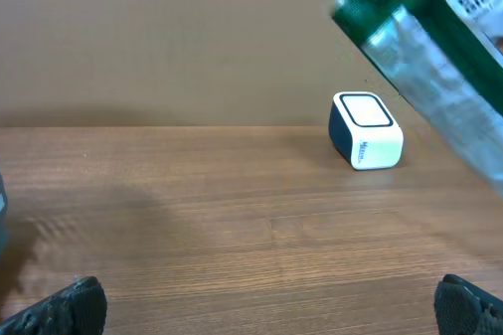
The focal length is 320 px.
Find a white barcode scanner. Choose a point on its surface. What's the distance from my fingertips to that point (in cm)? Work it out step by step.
Where the fingertips would meet: pixel (270, 294), depth ~ 9.5 cm
White barcode scanner: pixel (365, 130), depth ~ 47.9 cm
Forward = object depth - fingertip depth = 47.9 - 9.5 = 38.4 cm
Right of the fingertips ~ 13.8 cm
Down from the fingertips ~ -10.7 cm
Straight-line distance = sqrt(forward**2 + right**2 + down**2) = sqrt(38.4**2 + 13.8**2 + (-10.7)**2) = 42.2 cm
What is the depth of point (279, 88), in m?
0.590
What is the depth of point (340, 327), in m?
0.269
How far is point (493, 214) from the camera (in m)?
0.428
